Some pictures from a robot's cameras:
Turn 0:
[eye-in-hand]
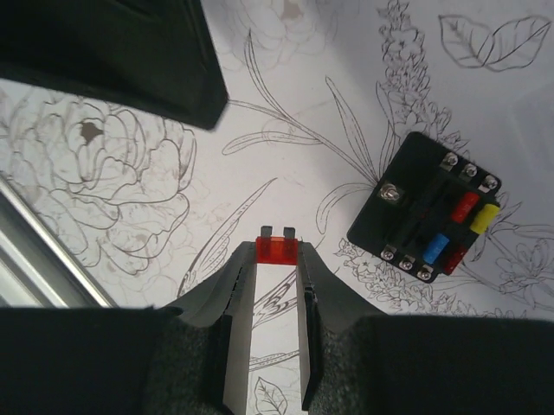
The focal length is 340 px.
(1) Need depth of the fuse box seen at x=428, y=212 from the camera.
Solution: 211 mm, roughly.
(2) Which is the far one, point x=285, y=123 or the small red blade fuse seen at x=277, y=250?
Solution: My answer is point x=285, y=123.
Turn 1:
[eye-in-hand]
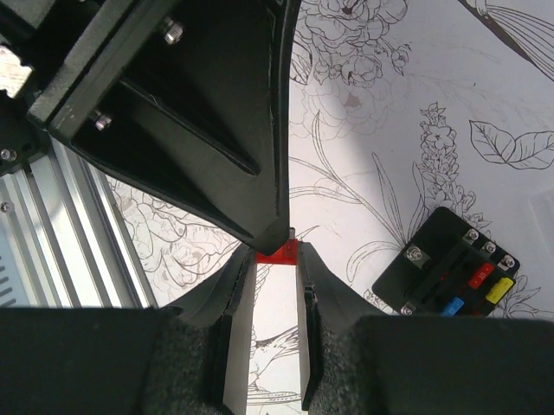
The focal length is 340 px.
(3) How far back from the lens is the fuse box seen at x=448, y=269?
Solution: 237 mm, roughly.
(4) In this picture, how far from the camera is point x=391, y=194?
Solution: I'd estimate 266 mm.
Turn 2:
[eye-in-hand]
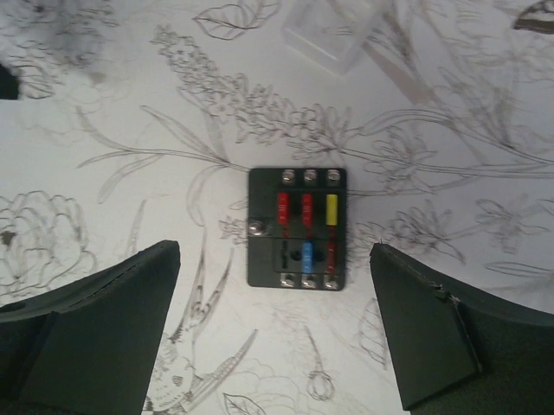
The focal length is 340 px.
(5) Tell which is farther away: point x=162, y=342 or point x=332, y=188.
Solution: Point x=162, y=342 is further.
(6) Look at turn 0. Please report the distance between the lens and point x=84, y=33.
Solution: I'd say 74 mm.
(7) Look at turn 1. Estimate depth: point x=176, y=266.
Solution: 296 mm.
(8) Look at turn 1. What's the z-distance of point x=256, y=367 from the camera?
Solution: Maybe 280 mm.
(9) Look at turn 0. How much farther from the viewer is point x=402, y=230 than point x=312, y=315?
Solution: About 141 mm.
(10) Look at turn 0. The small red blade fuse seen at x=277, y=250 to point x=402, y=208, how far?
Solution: The distance is about 114 mm.
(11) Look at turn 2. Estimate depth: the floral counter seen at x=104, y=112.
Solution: Its depth is about 266 mm.
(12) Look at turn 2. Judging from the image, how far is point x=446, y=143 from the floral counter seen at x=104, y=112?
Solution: Best guess: 255 mm.
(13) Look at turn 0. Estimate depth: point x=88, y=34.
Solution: Maybe 74 mm.
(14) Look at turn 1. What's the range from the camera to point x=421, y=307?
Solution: Approximately 240 mm.
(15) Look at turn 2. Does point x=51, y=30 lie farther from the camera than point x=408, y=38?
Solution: yes
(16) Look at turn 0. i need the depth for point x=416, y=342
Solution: It's roughly 32 mm from the lens.
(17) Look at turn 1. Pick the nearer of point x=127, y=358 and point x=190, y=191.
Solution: Looks like point x=127, y=358.
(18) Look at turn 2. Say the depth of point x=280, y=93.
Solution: Close to 242 mm.
